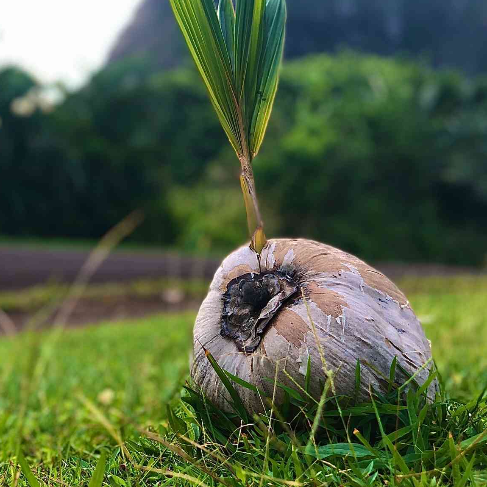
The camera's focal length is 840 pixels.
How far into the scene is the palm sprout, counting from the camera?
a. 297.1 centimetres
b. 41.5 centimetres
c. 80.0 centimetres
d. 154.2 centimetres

c. 80.0 centimetres

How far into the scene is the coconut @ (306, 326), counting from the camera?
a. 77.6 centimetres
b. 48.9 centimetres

a. 77.6 centimetres

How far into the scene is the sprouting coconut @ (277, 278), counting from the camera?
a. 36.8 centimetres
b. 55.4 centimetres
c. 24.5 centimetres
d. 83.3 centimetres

d. 83.3 centimetres

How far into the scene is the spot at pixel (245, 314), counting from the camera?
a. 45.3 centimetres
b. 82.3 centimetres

b. 82.3 centimetres

